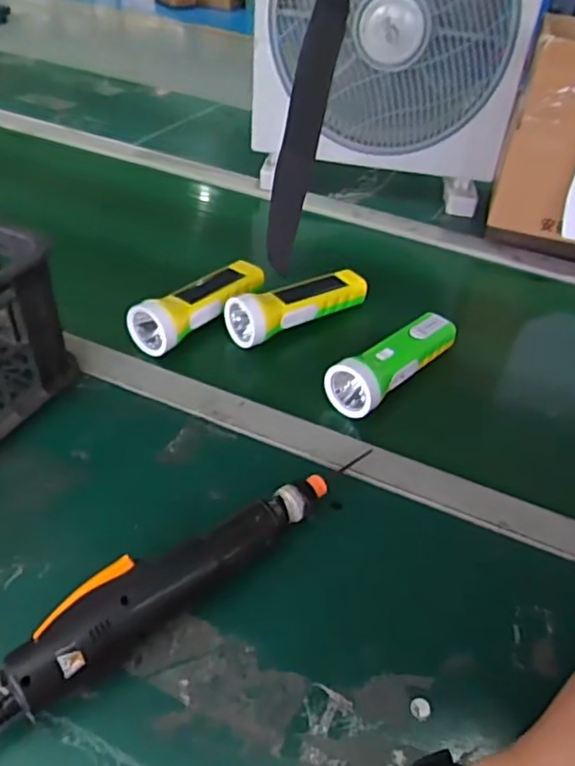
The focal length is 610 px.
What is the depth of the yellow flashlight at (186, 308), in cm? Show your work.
Endpoints: (131, 339), (264, 273)
Real span ≈ 16.4 cm
Apparent span = √((264 - 131)² + (339 - 273)²) = 148 px
Distance = focal length × real span / apparent span = 610 × 16.4 / 148 = 67.6 cm
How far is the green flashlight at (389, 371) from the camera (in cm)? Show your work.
Endpoints: (331, 405), (442, 316)
Real span ≈ 14.5 cm
Apparent span = √((442 - 331)² + (405 - 316)²) = 142 px
Distance = focal length × real span / apparent span = 610 × 14.5 / 142 = 62.3 cm
